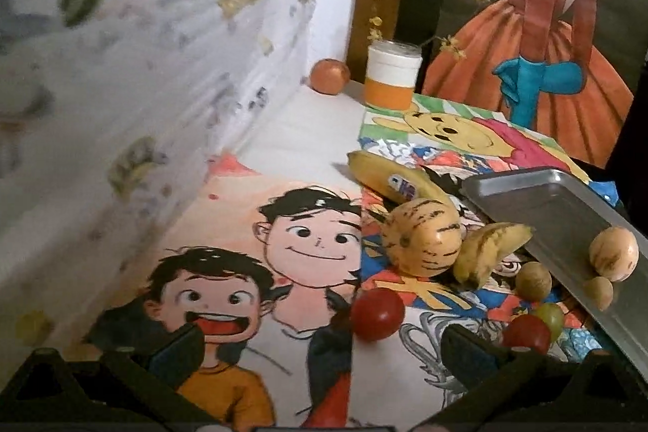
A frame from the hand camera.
Would it be wrong to deny that the striped yellow melon is to the right of the round striped fruit at (614, 253), from the camera's perspective? Answer: no
After the red tomato at (376, 314) and the round striped fruit at (614, 253) trade places, the round striped fruit at (614, 253) ends up on which side of where it started in the image, left or right? Answer: left
